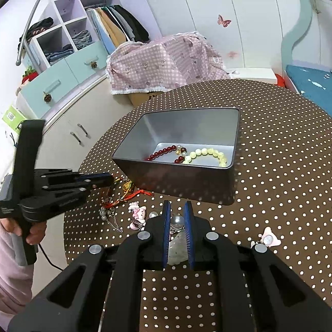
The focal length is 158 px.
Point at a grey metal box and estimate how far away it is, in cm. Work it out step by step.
Position in the image: (169, 122)
Endpoints: (117, 147), (233, 157)
Size in pixels = √((233 - 117)² + (157 - 147)²) = 116 px
Physical size ≈ 15.8 cm
Depth = focal length · physical size / size in pixels = 158 · 15.8 / 116 = 21.5 cm
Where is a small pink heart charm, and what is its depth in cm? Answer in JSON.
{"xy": [268, 237], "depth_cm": 12.7}
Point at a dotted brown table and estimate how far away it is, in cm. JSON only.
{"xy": [291, 166], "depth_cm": 17.1}
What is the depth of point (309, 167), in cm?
15.8
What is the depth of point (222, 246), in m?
0.065
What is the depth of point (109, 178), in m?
0.227
